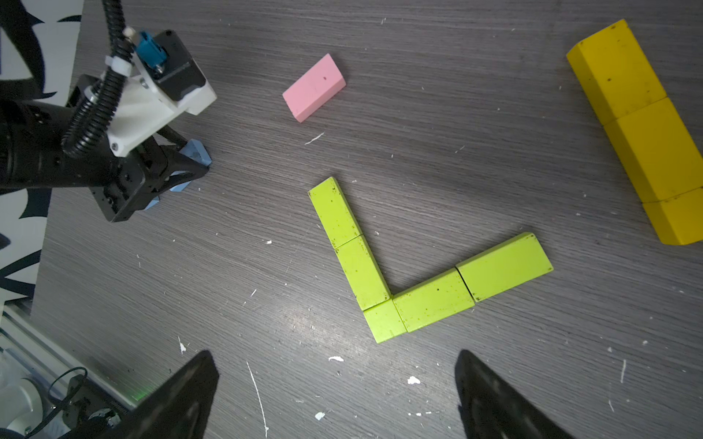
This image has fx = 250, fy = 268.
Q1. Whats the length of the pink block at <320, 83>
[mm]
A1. That's around 59 millimetres.

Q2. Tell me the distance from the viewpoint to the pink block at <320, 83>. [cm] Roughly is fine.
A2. Close to 24 centimetres.

